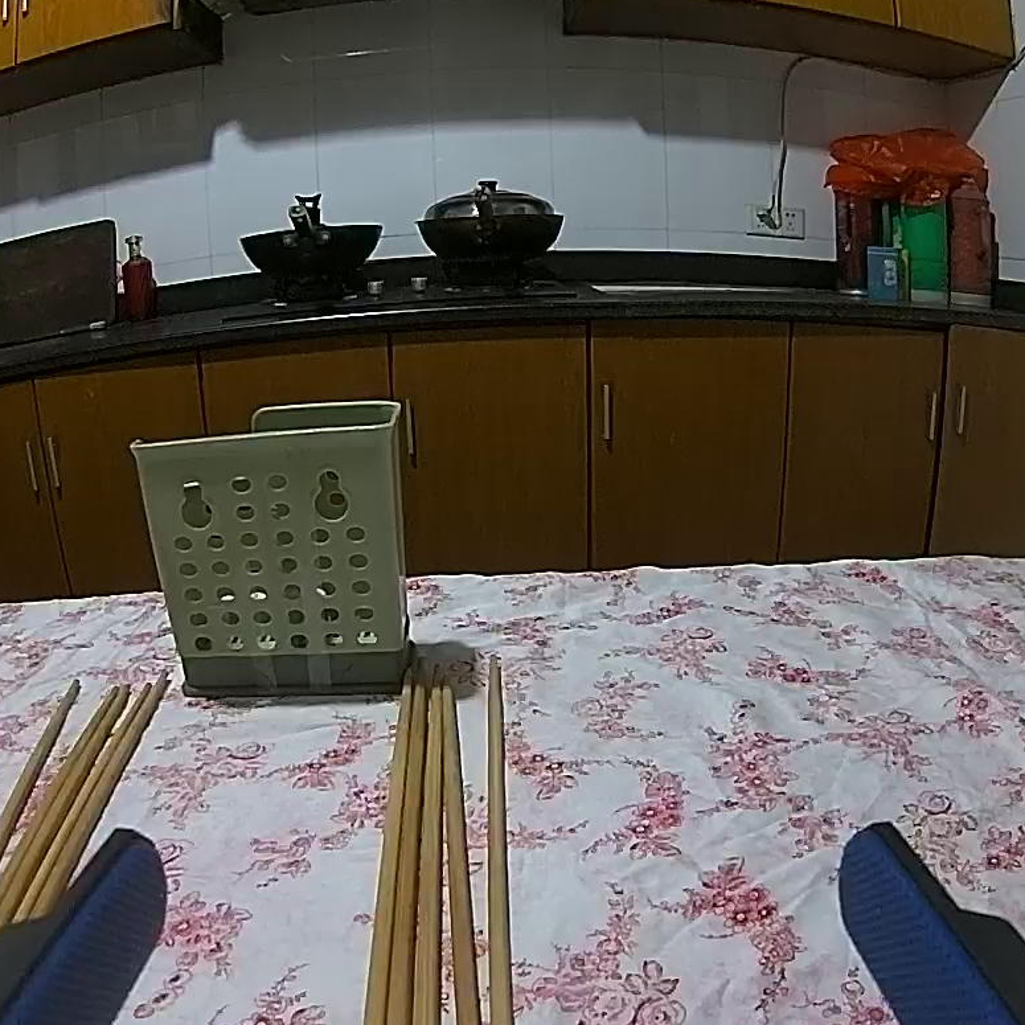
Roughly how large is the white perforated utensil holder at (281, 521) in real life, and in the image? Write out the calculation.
Physical span ≈ 15.7 cm
Edge pixels: (264, 407), (276, 693)
Apparent span = √((276 - 264)² + (693 - 407)²) = 286 px
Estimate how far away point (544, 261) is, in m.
1.956
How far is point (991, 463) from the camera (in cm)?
164.1
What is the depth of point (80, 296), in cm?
184.1
